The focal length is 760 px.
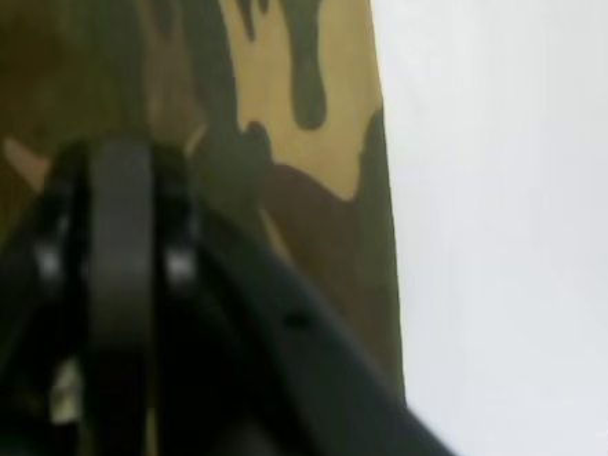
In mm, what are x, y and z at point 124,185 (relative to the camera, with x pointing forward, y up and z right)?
(100, 6, -24)

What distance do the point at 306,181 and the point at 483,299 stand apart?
0.05m

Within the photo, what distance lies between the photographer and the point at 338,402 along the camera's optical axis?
0.238 ft

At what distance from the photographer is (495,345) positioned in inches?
7.10

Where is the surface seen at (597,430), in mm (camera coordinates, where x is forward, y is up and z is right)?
(180, -44, 62)

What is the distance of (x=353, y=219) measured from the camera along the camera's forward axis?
6.69 inches

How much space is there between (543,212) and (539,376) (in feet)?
0.12

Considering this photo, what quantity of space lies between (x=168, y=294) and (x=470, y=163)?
105 mm

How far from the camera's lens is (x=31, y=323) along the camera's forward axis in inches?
3.09

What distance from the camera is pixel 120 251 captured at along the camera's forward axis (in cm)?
9.0

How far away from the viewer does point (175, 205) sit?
0.10m

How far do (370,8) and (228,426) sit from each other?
11.5 cm

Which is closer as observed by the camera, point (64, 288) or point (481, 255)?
point (64, 288)

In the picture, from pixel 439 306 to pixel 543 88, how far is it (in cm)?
5.2

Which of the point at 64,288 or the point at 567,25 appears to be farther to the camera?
the point at 567,25

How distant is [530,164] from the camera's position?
0.18m

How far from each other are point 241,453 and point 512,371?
0.11 meters

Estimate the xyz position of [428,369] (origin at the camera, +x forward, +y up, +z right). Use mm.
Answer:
(181, -32, 27)

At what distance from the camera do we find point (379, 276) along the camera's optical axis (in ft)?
0.57

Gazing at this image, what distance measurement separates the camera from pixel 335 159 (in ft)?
0.55
